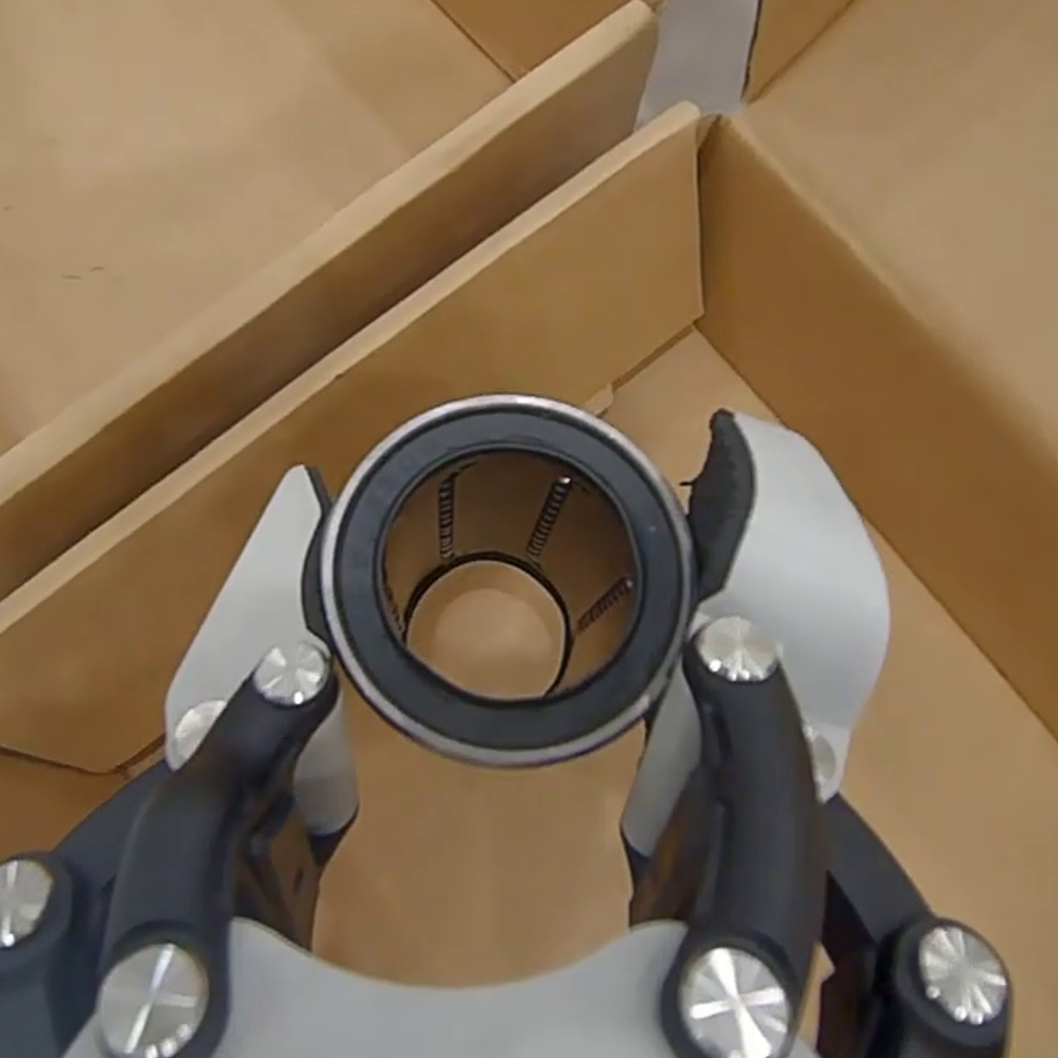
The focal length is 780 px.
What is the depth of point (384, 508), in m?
0.103
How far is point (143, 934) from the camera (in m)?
0.061
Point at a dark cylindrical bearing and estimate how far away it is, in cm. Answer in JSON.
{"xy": [529, 486], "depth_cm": 11.6}
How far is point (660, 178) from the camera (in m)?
0.166
